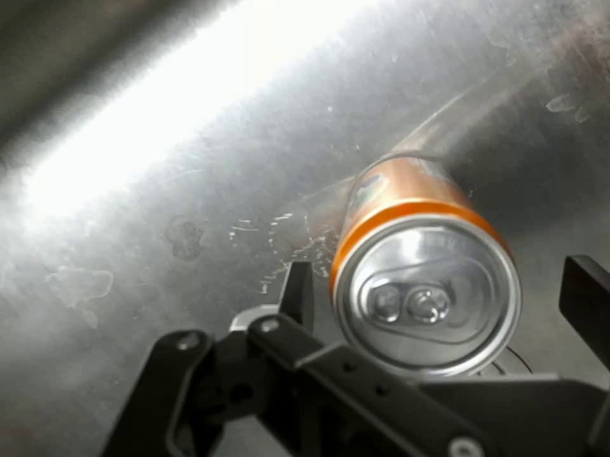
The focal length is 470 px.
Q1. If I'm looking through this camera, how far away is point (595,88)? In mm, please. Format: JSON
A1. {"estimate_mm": 197}

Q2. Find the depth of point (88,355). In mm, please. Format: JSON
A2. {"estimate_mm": 259}

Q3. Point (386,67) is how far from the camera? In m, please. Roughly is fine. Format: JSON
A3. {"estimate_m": 0.21}

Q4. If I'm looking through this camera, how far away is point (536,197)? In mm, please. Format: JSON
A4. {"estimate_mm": 212}

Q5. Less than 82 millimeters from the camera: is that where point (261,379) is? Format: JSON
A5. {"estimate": false}

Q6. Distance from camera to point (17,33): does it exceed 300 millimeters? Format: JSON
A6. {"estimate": false}

